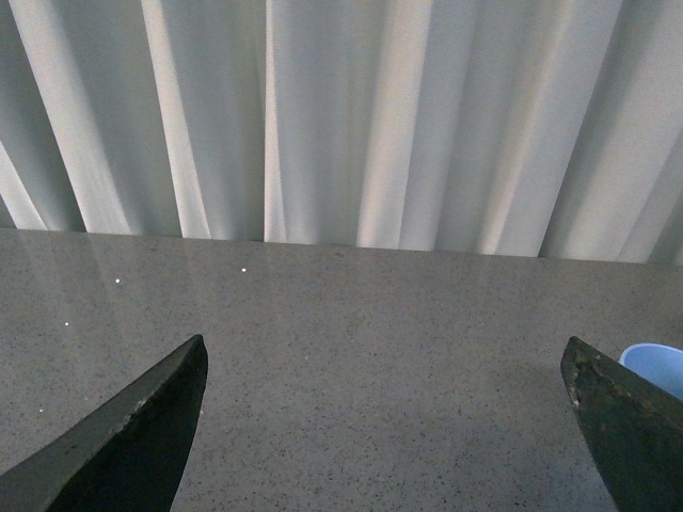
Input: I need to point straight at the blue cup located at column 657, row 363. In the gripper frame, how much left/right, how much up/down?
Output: right by 26 cm, then down by 18 cm
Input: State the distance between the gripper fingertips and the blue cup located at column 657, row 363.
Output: 37 cm
